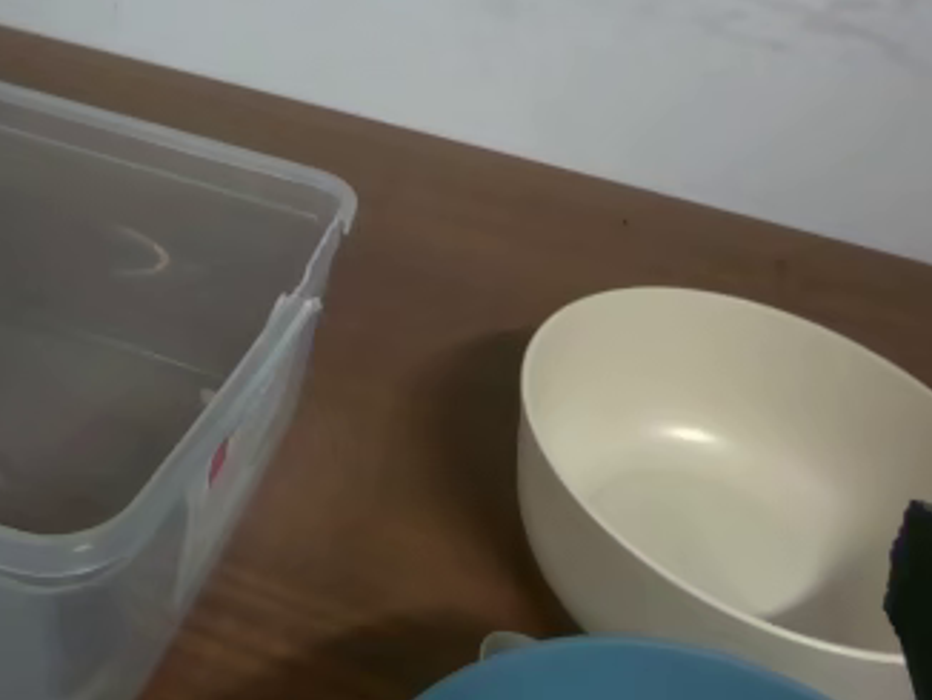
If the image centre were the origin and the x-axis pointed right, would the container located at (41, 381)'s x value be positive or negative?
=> negative
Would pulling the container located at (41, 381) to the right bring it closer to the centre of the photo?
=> yes
